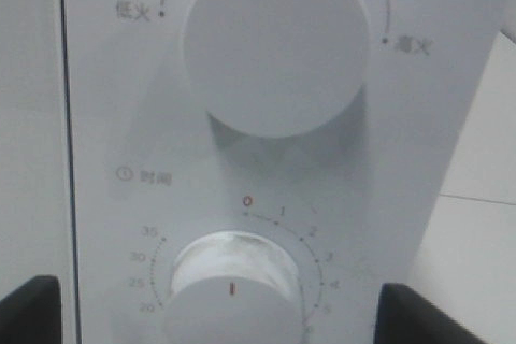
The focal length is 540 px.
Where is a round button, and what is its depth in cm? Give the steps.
Position in the image: (281, 56)
Endpoints: (182, 38), (368, 38)
Size in pixels = 368 − 182 = 186 px
True size ≈ 3.4 cm
Distance = focal length × true size ÷ size in pixels = 540 × 3.4 ÷ 186 = 9.9 cm
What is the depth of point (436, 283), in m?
0.300
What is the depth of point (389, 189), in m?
0.127
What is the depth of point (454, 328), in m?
0.103
